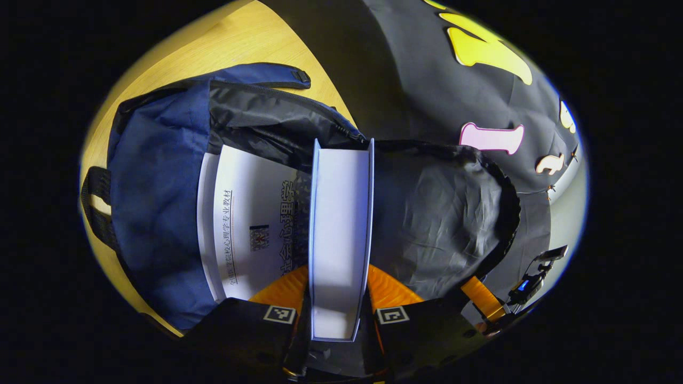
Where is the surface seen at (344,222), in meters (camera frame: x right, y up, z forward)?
(0.002, -0.020, 0.105)

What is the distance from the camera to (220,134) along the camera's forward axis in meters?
0.117

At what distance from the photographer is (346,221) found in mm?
105

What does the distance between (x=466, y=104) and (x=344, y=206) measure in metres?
0.486

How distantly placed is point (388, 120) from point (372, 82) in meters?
0.166

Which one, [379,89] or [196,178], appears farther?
[379,89]

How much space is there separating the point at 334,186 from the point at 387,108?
454 mm

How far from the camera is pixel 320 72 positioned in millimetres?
321

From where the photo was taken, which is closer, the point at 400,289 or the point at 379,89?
the point at 400,289

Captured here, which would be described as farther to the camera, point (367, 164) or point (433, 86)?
point (433, 86)

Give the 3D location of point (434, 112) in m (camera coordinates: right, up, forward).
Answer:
(0.268, 0.266, 0.377)

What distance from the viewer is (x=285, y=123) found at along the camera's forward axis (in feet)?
0.499

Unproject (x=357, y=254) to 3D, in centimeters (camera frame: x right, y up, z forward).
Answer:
(1.1, -4.4, 10.3)

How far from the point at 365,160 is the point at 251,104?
0.125m

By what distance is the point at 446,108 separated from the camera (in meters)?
0.343

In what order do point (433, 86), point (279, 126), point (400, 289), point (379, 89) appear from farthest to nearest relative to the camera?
point (379, 89), point (433, 86), point (279, 126), point (400, 289)

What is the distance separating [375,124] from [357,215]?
0.523 metres

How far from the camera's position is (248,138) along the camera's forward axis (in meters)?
0.147

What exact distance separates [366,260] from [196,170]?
0.152 m

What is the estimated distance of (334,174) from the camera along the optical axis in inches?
4.19

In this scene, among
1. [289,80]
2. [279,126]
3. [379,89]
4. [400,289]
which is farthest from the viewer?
[379,89]

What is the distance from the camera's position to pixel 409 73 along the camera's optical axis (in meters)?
0.273

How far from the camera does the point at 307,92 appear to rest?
0.284m
